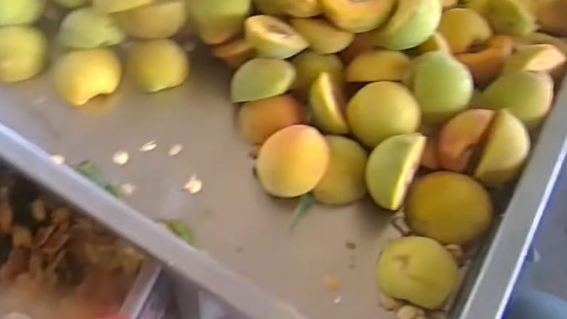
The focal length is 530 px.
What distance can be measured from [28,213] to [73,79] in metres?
0.363

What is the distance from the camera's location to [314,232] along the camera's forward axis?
0.450 metres

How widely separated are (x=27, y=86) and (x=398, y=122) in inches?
14.10

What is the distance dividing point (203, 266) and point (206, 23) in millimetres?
248

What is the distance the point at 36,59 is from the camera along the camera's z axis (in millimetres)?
507

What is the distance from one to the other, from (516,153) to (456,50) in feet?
0.461

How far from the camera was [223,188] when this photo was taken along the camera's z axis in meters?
0.460

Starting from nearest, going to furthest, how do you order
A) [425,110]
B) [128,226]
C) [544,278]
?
[128,226], [425,110], [544,278]

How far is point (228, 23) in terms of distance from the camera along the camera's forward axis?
0.497 metres

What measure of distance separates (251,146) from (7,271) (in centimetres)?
48.6

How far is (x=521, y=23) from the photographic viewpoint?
0.523 m

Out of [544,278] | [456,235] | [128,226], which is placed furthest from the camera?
[544,278]

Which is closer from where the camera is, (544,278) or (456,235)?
(456,235)

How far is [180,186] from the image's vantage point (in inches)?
18.00

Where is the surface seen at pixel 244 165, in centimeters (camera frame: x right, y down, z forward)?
(-3.5, 0.5, 47.2)

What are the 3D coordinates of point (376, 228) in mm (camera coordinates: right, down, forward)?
(76, 56, 438)

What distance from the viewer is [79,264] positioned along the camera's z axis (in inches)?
29.80

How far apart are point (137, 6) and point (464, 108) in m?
0.307

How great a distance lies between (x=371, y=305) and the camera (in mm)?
416

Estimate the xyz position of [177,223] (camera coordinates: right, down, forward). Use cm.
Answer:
(-8.7, 5.2, 43.1)

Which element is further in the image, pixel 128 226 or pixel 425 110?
pixel 425 110

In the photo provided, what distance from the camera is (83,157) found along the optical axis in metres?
0.463
